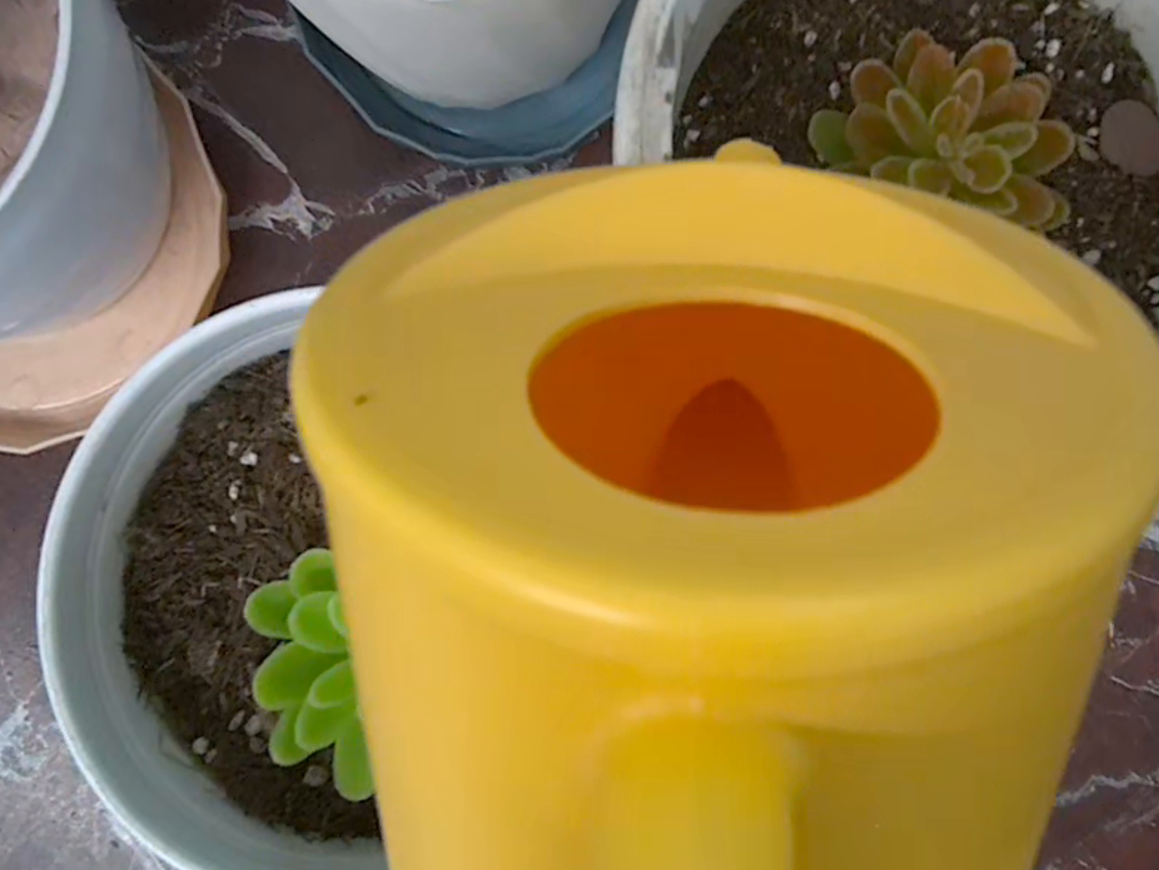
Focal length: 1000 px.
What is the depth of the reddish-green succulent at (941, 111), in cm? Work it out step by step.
Real span ≈ 5.7 cm
Opposite edges: (848, 83), (1071, 151)
Span in pixels = √((1071 − 848)² + (151 − 83)²) = 233 px
Depth = focal length × real span / span in pixels = 1000 × 5.7 / 233 = 24.5 cm
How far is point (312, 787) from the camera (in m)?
0.249
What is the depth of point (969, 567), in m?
0.079
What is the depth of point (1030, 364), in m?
0.103
